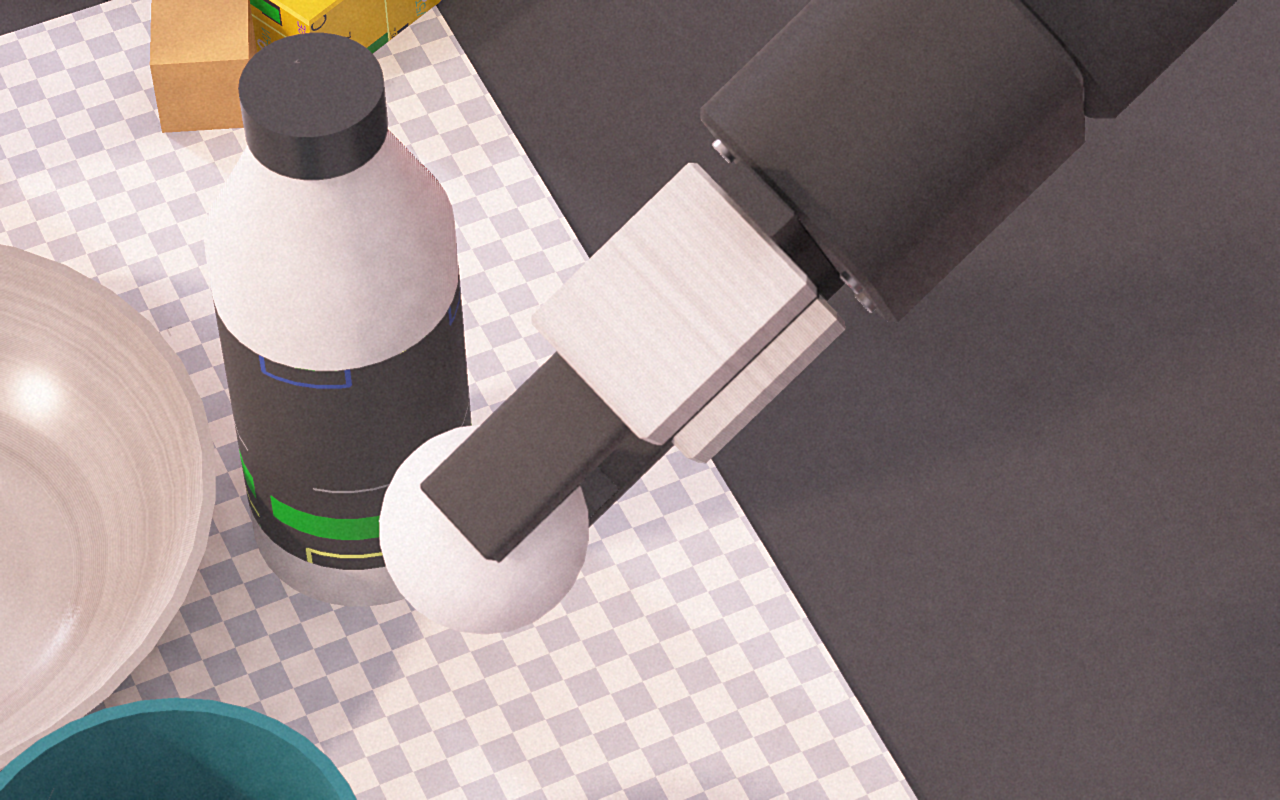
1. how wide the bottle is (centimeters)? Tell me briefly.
The bottle is approximately 5.3 cm in width.
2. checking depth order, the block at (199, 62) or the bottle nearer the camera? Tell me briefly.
Of the block at (199, 62) and the bottle, the camera is closer to the bottle.
